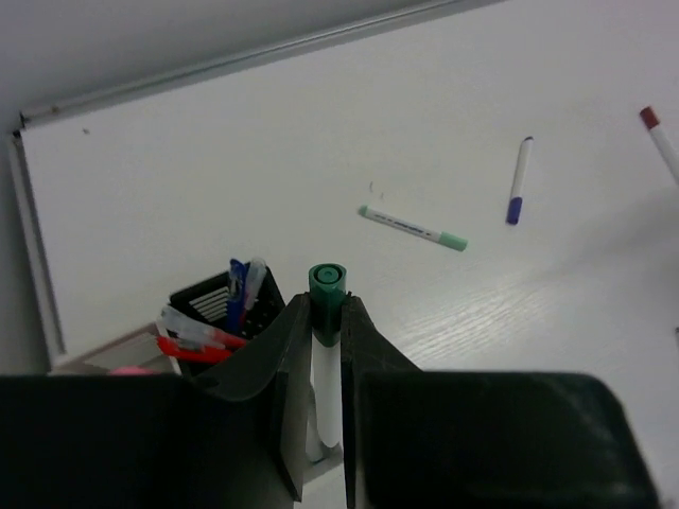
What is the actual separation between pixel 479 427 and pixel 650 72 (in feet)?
2.43

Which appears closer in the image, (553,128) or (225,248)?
(225,248)

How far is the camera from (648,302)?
45.1 cm

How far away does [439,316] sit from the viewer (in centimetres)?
42.9

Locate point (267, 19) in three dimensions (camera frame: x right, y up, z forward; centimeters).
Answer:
(-10.3, 31.9, 55.9)

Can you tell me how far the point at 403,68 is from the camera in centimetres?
54.9

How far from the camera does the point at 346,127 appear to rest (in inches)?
19.97

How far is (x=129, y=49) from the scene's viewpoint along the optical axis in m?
0.52

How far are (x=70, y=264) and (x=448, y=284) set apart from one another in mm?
393

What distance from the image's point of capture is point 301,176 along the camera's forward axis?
47.9cm

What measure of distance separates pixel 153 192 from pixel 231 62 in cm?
22.0

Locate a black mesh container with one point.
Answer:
(221, 302)

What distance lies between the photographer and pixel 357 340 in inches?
3.92

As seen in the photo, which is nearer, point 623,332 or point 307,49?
point 623,332

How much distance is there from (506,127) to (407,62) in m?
0.16

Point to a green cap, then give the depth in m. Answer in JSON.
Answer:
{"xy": [328, 302], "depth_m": 0.137}

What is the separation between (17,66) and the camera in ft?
1.57

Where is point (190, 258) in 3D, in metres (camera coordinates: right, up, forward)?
(-0.160, -0.003, 0.434)

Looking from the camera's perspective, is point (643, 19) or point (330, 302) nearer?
point (330, 302)
